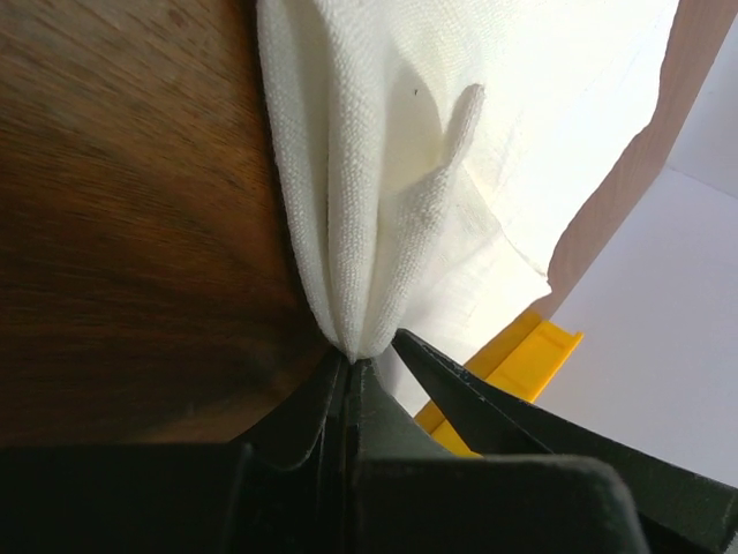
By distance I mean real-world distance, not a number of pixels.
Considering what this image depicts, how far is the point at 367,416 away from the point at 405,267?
0.137 feet

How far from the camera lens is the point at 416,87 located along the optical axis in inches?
3.94

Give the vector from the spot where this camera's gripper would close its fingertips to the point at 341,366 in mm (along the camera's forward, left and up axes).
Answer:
(-26, 1, 1)

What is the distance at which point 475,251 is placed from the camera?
0.636ft

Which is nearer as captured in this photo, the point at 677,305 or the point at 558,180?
the point at 558,180

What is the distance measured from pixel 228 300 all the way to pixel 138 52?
57 millimetres

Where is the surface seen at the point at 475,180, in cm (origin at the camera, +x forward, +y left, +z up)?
(15.9, -3.5, 3.5)

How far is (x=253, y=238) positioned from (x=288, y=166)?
0.81 inches

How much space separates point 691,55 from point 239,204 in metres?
0.43

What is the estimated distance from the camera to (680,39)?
30.0 centimetres

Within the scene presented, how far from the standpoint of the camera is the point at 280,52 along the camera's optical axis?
0.07m

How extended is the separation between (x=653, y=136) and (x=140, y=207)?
1.725 feet

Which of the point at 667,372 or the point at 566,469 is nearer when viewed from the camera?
the point at 566,469

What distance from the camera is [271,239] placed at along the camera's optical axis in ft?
0.34

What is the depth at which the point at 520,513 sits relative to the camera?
0.03 m

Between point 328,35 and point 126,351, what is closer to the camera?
point 328,35

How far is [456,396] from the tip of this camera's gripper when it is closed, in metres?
0.04

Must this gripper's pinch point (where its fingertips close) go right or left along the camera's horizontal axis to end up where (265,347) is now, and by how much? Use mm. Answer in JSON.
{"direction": "left", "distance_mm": 24}

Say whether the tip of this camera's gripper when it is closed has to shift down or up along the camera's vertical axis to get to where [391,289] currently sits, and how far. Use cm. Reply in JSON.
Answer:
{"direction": "up", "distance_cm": 2.2}

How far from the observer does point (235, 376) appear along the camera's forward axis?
0.13 meters

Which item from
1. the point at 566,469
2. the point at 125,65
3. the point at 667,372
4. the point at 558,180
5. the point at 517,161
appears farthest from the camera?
the point at 667,372

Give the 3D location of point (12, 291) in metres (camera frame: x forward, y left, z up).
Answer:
(0.066, 0.054, -0.002)

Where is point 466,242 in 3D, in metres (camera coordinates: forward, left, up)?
(0.180, -0.036, 0.015)

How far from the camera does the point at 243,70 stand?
0.242 feet

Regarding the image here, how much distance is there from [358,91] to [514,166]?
0.386 feet

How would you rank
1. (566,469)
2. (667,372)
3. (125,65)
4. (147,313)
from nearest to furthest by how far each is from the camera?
(566,469), (125,65), (147,313), (667,372)

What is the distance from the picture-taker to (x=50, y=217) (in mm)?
64
